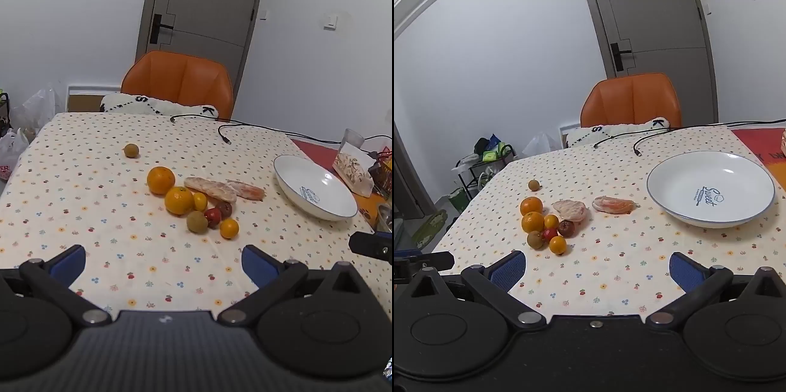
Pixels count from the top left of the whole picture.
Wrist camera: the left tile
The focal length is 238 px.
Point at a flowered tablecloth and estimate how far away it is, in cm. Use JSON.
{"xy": [91, 200], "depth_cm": 32.0}
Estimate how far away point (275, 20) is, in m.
1.247
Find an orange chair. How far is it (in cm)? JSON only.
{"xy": [179, 79], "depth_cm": 97.2}
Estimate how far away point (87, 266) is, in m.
0.237
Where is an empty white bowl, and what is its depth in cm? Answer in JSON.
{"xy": [315, 186], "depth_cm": 45.3}
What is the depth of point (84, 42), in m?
1.404
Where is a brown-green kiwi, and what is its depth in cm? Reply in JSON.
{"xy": [197, 221], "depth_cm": 29.6}
